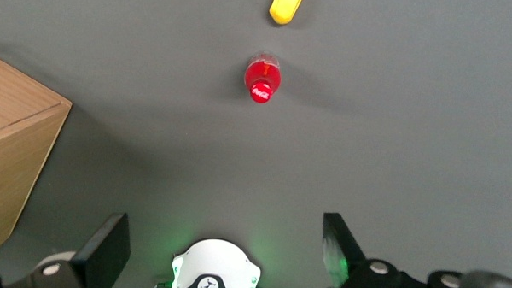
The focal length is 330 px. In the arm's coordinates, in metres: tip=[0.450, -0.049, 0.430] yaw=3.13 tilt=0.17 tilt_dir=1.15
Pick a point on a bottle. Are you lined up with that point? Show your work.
Bottle: pixel (263, 80)
Going straight down, the gripper lands at: (249, 90)
Offset right in the picture ≈ 0.017 m
Offset up in the picture ≈ 0.011 m
Picture right, in the arm's axes = (cos(yaw), sin(yaw)) = (cos(3.13), sin(3.13)) = (-1.000, 0.012)
Picture up, in the arm's axes = (-sin(yaw), cos(yaw)) = (-0.012, -1.000)
Move = offset right × picture right + offset up × picture up = 0.017 × (-1.000, 0.012) + 0.011 × (-0.012, -1.000) = (-0.017, -0.011) m
New position = tip + move = (0.450, -0.049) + (-0.017, -0.011) = (0.433, -0.060) m
Distance to move = √((-0.017)² + (-0.011)²) = 0.02025 m
Lined up (within 0.02 m)? 0.02025 ≥ 0.02, so no
